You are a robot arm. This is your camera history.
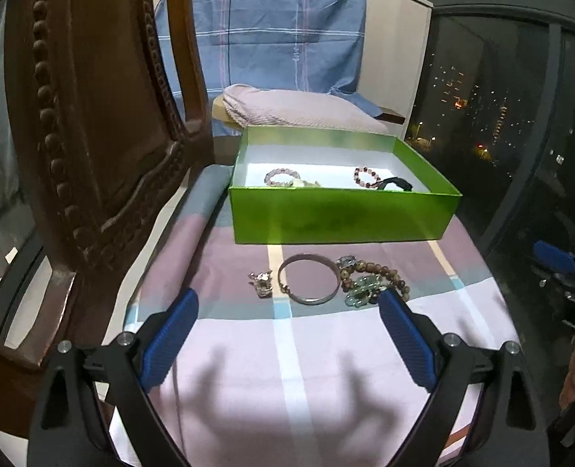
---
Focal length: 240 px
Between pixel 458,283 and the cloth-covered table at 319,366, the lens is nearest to the cloth-covered table at 319,366.
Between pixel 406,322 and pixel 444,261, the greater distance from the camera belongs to pixel 444,261.
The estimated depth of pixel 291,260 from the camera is 0.254 m.
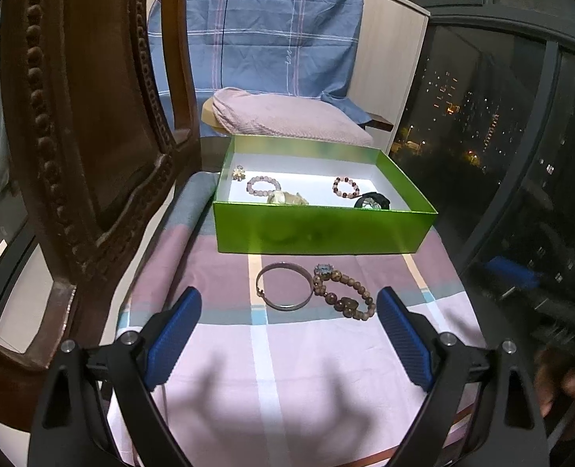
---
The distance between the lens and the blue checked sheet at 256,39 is 0.759 m.
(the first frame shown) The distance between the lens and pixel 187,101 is 0.270 m.
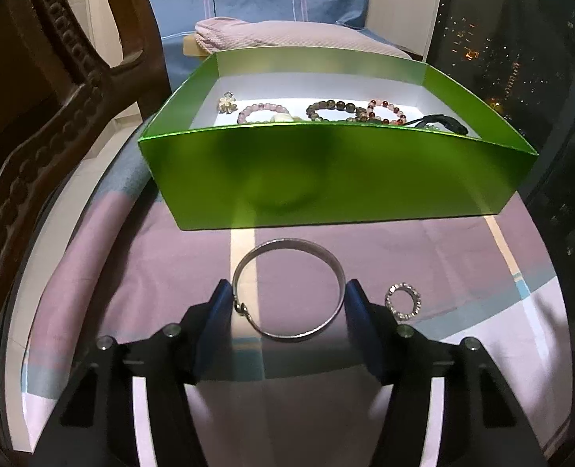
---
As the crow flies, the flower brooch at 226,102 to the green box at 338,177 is 0.200 m.
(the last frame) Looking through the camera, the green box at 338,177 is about 0.123 m away.
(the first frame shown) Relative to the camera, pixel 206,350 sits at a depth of 0.172 m.
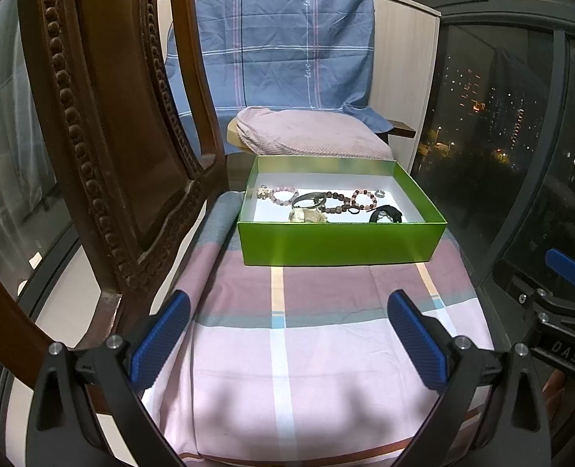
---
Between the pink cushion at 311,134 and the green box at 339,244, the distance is 0.330 m.
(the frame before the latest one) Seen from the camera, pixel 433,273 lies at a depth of 0.135 m.
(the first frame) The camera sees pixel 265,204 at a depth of 0.234 m.
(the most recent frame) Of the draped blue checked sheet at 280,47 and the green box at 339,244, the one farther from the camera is the draped blue checked sheet.
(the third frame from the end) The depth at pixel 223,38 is 0.738 m.
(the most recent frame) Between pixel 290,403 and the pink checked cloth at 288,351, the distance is 0.059 m.
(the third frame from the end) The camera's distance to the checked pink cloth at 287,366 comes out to 0.193 m.
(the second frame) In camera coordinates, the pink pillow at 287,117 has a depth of 0.473 m.
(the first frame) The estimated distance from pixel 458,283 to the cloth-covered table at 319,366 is 0.197 m.
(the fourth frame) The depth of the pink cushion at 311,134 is 0.522 m.
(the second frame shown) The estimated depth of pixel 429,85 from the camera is 0.903 m.
